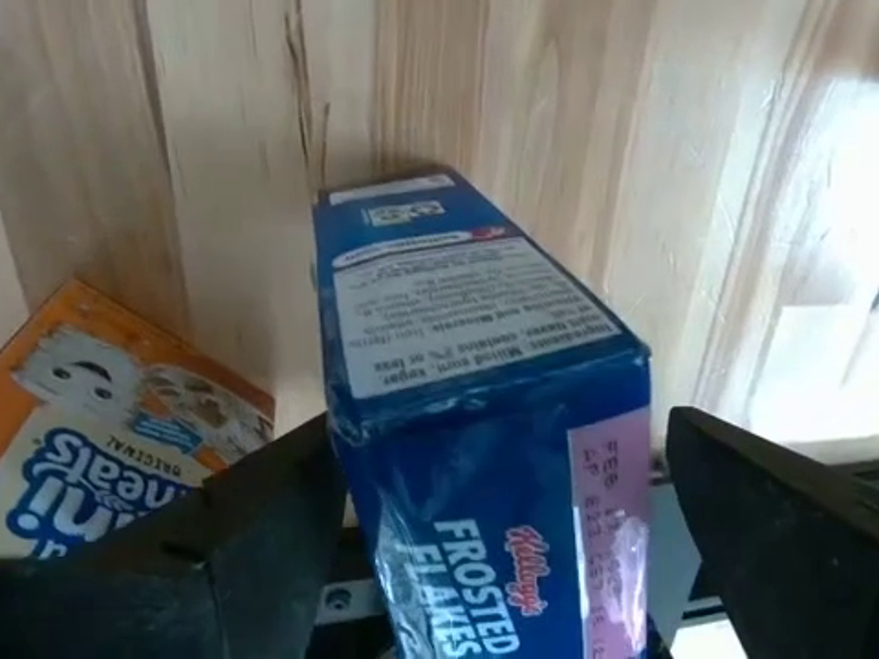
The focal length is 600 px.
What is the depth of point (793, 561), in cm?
7.2
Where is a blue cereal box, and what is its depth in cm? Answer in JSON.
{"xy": [488, 367], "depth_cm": 7.7}
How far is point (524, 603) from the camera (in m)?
0.089
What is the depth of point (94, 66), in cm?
14.9
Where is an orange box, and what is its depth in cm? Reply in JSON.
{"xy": [92, 423], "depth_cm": 13.3}
